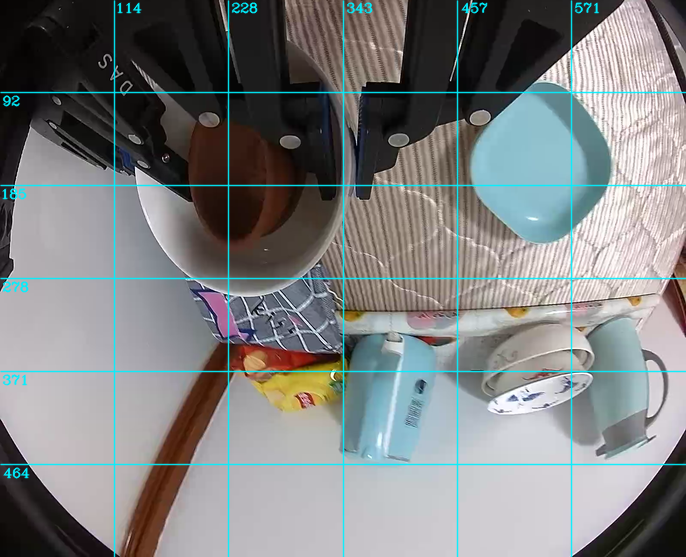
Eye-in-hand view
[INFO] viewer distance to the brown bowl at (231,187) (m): 0.12
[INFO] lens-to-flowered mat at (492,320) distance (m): 0.32
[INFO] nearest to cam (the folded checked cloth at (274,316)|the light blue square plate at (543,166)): light blue square plate
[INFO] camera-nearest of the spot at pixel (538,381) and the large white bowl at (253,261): large white bowl at (253,261)
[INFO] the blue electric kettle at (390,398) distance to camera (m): 0.28
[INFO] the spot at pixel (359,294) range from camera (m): 0.38
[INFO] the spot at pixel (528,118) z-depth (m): 0.18
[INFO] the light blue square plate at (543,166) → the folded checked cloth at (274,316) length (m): 0.41
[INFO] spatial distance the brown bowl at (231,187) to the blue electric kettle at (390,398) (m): 0.28
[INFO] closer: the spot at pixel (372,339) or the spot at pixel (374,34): spot at pixel (374,34)
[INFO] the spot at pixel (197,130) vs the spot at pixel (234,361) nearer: spot at pixel (197,130)
